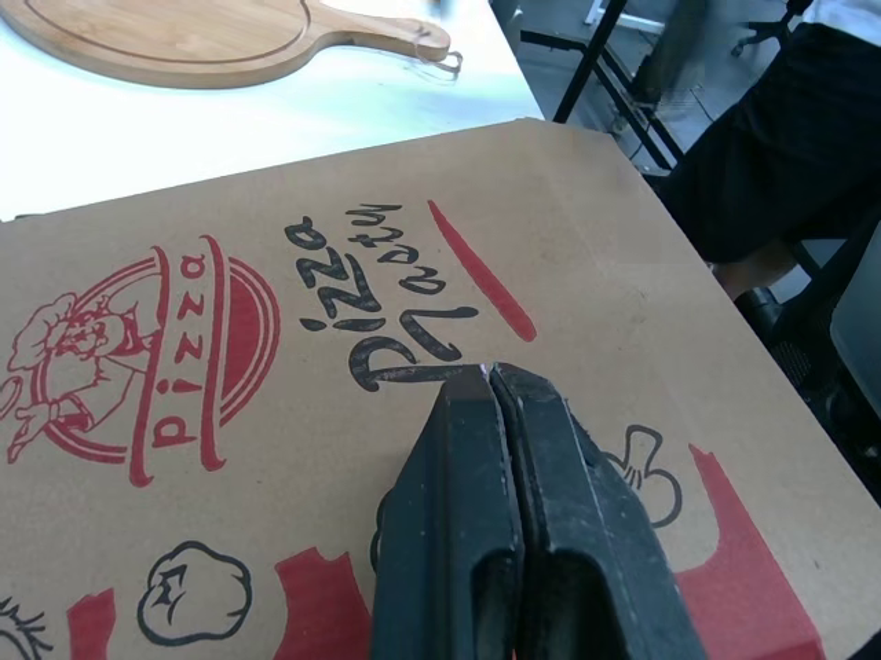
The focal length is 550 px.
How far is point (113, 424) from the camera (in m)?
0.12
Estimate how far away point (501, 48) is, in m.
0.49
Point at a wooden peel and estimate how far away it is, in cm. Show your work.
Pixel: (194, 44)
Opposite edges: (33, 43), (449, 43)
Apparent span = 449 - 33 = 416 px
Physical span ≈ 28.5 cm
Depth = focal length × physical span / apparent span = 550 × 28.5 / 416 = 37.7 cm
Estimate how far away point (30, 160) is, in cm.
26.8
